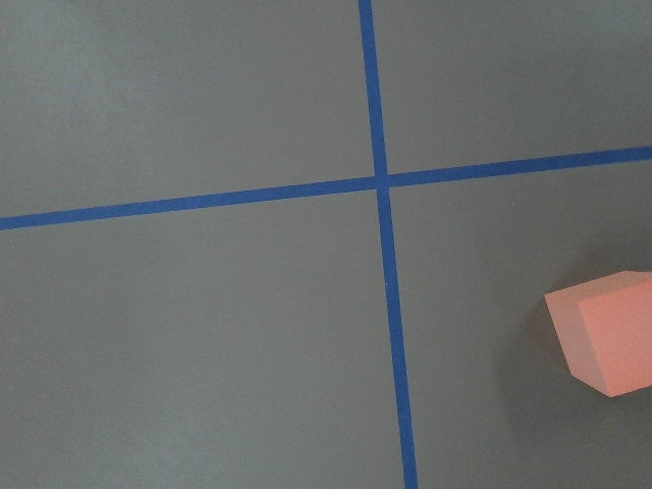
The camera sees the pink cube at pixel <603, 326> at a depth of 11.1 inches.
